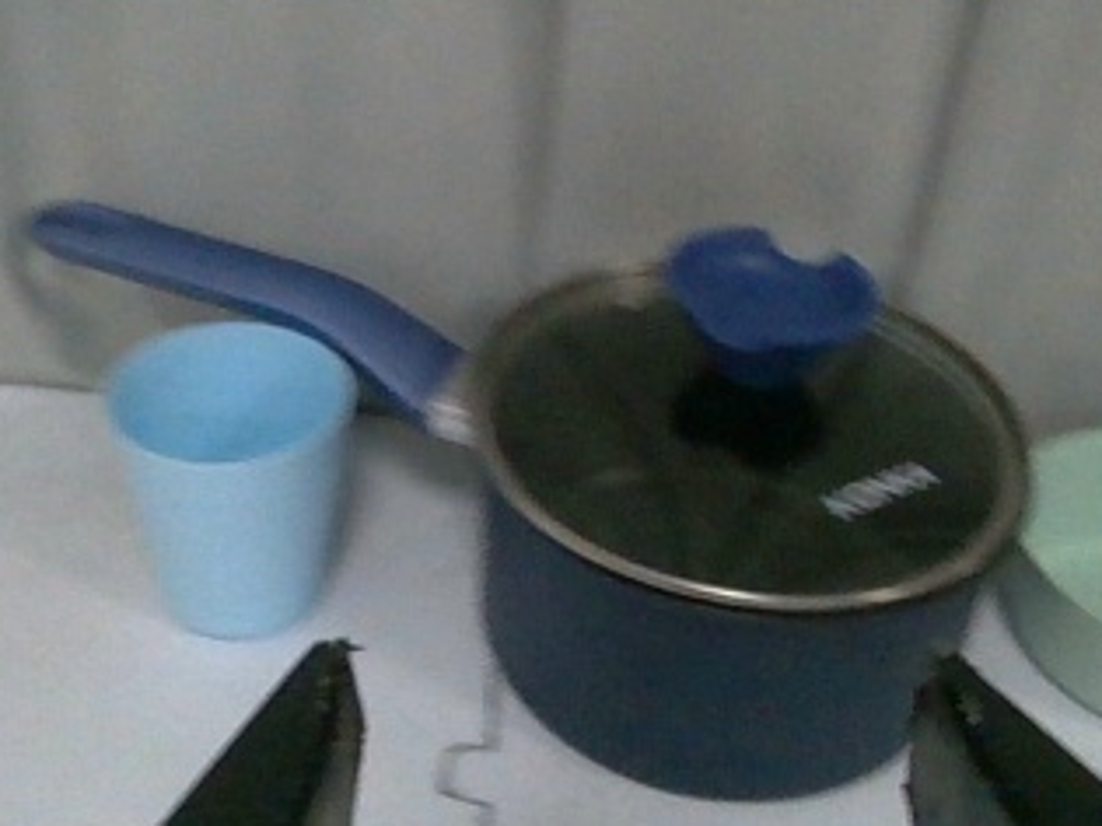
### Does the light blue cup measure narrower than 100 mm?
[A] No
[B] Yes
B

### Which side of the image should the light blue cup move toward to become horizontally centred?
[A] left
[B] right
B

